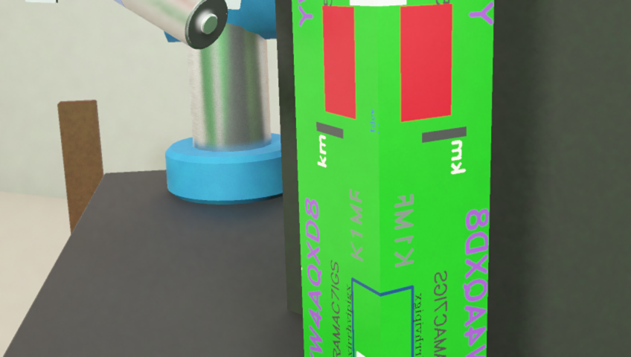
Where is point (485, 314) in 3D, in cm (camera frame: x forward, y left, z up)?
(25.2, -5.1, -4.1)

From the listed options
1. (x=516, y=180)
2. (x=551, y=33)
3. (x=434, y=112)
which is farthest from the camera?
(x=516, y=180)

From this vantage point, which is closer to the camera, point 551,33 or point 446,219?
point 446,219

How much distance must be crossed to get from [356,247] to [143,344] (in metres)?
0.175

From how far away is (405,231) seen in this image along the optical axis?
0.231 metres

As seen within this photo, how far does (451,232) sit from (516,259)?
0.269 ft

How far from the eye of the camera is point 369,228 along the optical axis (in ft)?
0.758

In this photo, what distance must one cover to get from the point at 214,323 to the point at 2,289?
8.797 ft

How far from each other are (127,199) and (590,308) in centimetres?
40.7

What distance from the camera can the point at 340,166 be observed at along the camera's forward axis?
0.788 ft

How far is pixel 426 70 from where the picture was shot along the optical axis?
224mm

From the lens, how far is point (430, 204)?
23.3 cm

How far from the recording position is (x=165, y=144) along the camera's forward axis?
3.678 m

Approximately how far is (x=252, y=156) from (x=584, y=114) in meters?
0.344

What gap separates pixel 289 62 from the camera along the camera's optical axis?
14.87 inches

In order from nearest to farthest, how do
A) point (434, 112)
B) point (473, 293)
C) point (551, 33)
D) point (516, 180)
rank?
point (434, 112) < point (473, 293) < point (551, 33) < point (516, 180)

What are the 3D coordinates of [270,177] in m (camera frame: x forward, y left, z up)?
(0.604, 0.032, 0.001)

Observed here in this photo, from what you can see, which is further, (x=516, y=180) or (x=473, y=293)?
(x=516, y=180)

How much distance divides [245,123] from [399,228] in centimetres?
39.0

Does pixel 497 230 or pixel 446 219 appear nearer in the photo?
pixel 446 219

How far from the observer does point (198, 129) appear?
617 millimetres

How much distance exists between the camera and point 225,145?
2.003 ft

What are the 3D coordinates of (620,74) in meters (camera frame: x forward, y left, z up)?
(0.269, -0.098, 0.034)
